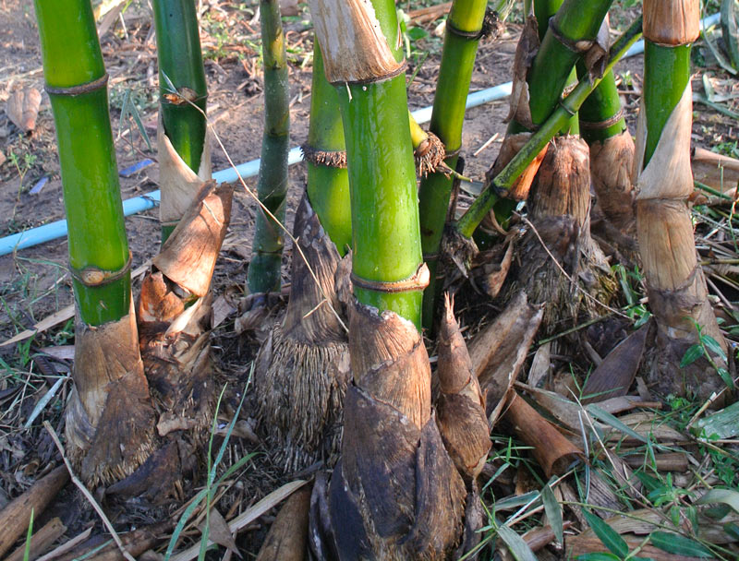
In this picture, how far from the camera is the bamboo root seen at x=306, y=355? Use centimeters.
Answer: ~119.6 cm
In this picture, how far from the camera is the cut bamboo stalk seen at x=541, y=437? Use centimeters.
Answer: ~120.2 cm
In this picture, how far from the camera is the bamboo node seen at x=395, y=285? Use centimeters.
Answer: ~102.6 cm
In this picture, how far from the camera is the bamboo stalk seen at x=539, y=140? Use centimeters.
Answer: ~120.2 cm
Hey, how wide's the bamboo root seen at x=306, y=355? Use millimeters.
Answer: ~102 mm
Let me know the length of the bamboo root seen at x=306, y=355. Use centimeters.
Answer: ~31.3 cm
